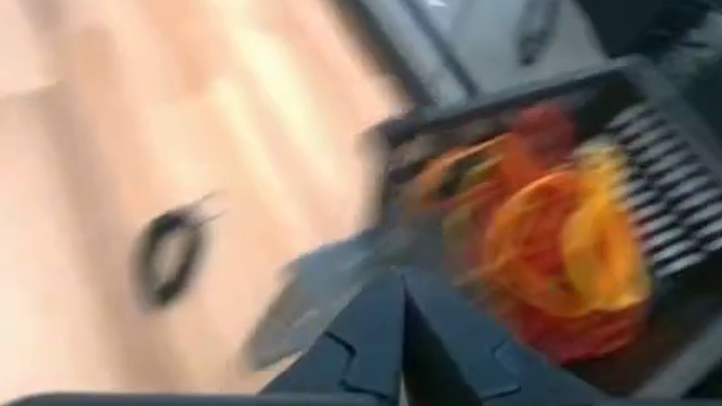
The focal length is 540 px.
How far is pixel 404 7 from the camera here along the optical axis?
1930 mm

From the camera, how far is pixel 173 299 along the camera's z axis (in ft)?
1.016

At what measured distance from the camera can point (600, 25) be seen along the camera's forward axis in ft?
7.318

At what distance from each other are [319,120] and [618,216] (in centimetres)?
24.7

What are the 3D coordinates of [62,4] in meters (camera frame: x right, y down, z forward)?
(-0.220, -0.146, 0.387)

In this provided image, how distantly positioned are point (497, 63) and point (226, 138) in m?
1.730

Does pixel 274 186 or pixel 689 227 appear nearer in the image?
pixel 689 227

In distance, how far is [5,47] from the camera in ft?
1.161

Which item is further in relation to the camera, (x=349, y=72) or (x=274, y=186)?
(x=349, y=72)

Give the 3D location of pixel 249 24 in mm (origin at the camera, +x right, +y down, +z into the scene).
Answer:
(-92, -149, 442)

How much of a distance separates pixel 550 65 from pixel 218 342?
6.578 feet

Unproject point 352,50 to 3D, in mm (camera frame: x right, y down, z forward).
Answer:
(-7, -134, 468)

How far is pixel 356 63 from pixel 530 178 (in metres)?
0.278

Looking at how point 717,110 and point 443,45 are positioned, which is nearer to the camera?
point 443,45

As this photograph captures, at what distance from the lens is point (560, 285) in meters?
0.206

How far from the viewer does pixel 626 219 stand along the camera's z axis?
224 mm

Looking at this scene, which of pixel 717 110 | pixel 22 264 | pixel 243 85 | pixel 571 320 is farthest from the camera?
pixel 717 110

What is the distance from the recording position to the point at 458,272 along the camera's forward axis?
206 millimetres

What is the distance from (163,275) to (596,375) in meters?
0.234

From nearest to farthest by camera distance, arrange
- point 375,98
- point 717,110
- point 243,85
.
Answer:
point 243,85 → point 375,98 → point 717,110

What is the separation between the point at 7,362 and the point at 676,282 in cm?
32.7

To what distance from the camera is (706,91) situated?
207.4 centimetres

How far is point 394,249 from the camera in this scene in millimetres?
207
